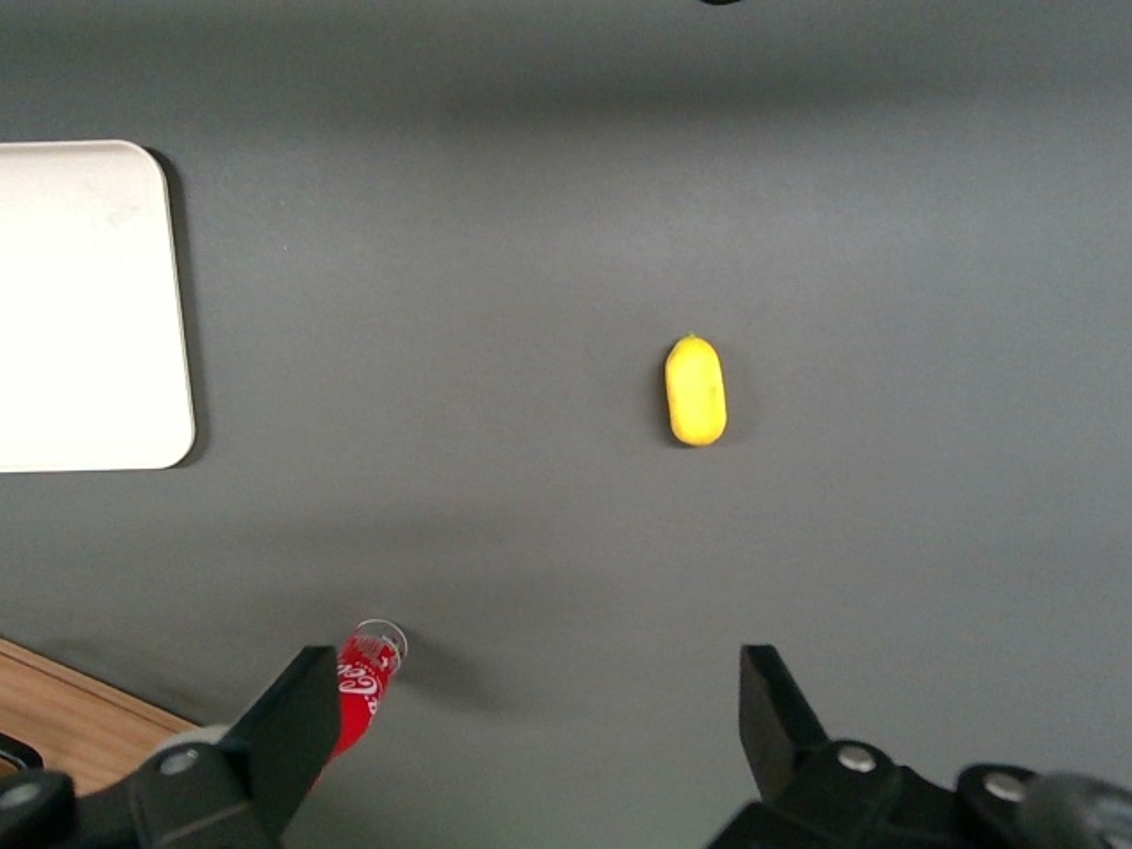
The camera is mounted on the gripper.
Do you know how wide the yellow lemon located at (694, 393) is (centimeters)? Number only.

4.5

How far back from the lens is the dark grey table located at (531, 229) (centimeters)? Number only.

55.7

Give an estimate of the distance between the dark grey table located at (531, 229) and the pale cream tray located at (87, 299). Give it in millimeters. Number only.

375

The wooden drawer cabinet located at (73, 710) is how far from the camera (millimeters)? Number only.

577

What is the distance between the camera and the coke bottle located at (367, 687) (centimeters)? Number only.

52.6

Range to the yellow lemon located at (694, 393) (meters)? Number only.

0.527

